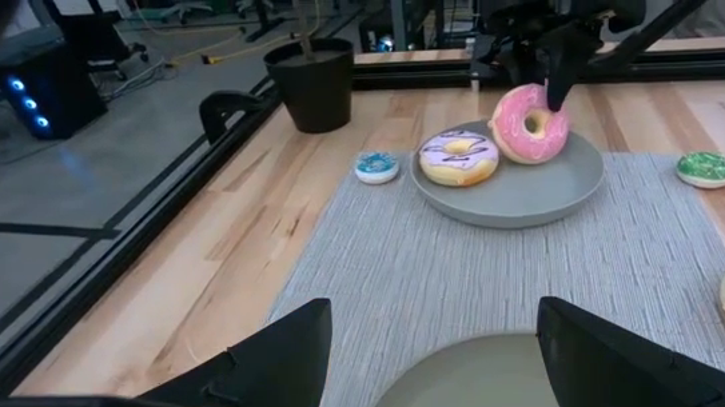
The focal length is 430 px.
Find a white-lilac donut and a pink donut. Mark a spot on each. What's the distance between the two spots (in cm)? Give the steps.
White-lilac donut: at (458, 155), depth ≈ 44.6 cm
Pink donut: at (530, 147), depth ≈ 44.7 cm
Offset across the image ≈ 7.5 cm
Depth offset = 44.7 − 44.6 = 0.1 cm
Distance = √(offset across the image² + depth offset²) = √(7.5² + 0.1²) = 7.5 cm
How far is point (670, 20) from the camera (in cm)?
56.7
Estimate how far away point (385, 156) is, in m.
0.49
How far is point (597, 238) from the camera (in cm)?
37.7
